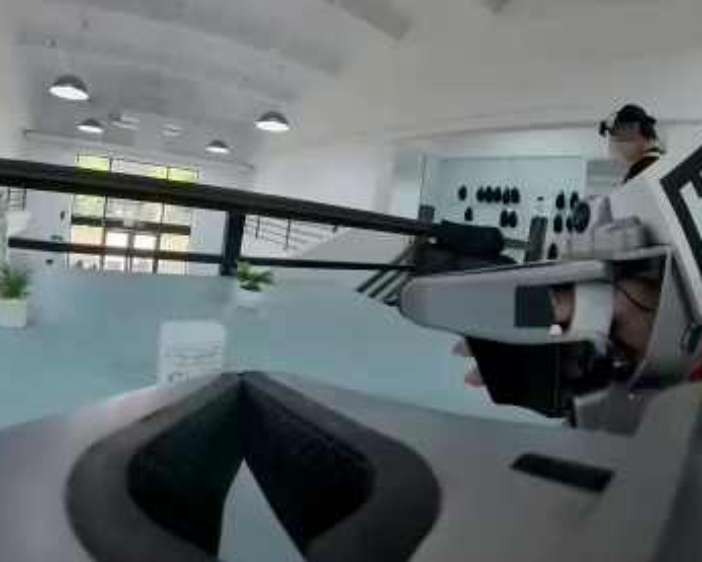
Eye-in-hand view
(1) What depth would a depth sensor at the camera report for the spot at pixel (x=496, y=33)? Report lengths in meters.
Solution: About 3.00 meters.
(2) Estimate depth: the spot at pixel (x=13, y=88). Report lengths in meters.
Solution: The camera is 2.37 meters from the spot at pixel (x=13, y=88).
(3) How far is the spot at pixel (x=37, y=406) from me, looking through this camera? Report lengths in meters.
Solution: About 0.19 meters from the camera.
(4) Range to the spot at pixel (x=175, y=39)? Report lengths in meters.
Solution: 3.27 meters, roughly.
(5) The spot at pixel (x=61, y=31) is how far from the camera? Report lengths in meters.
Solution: Close to 2.25 meters.
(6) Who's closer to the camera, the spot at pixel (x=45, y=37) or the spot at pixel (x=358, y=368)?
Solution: The spot at pixel (x=358, y=368) is nearer the lens.
